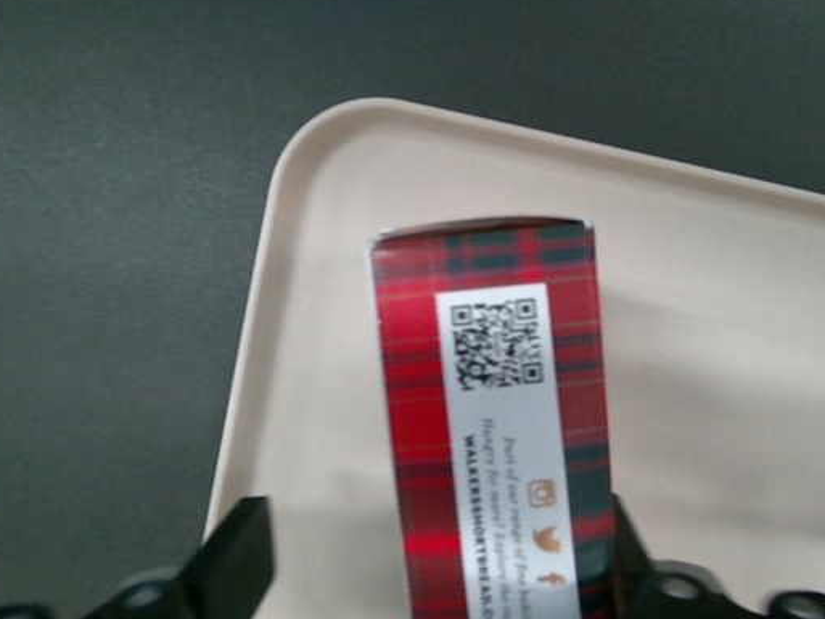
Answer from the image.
<question>How far apart sideways are the gripper tips and the long dark-red plaid cookie box at (497,444), and in what direction? No need to be exact.</question>
<answer>right by 17mm</answer>
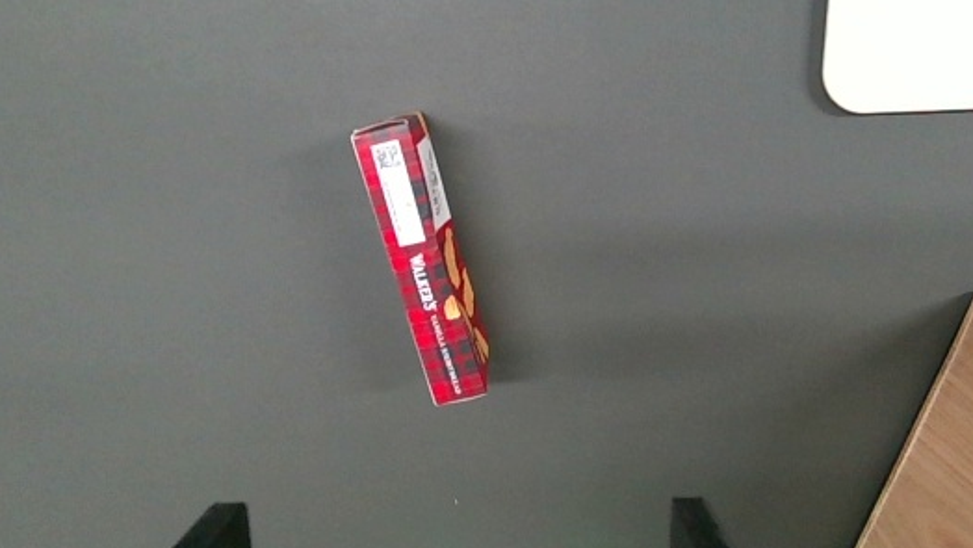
<question>How far apart sideways are the gripper tips and the box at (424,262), and in what direction? No need to be exact.</question>
<answer>left by 48mm</answer>
